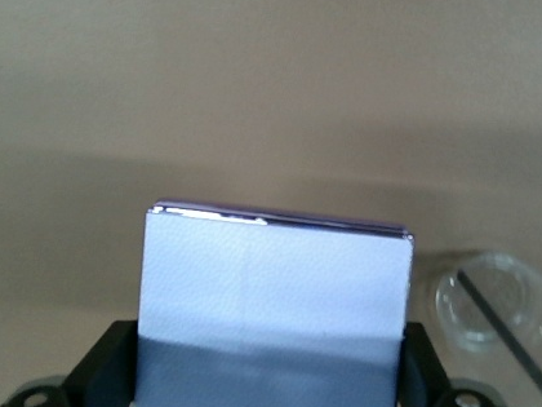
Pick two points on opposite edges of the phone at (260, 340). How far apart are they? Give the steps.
Actual size ≈ 7.1 cm
Opposite edges: (138, 332), (398, 351)
Apparent size = √((398 − 138)² + (351 − 332)²) = 261 px
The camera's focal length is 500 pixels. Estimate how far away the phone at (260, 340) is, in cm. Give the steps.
Distance = focal length × actual size ÷ apparent size = 500 × 7.1 ÷ 261 = 13.6 cm
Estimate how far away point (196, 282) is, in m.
0.14
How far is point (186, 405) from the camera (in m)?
0.14
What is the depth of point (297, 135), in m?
0.28
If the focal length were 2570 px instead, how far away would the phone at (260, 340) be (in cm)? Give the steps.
Distance = focal length × actual size ÷ apparent size = 2570 × 7.1 ÷ 261 = 69.9 cm
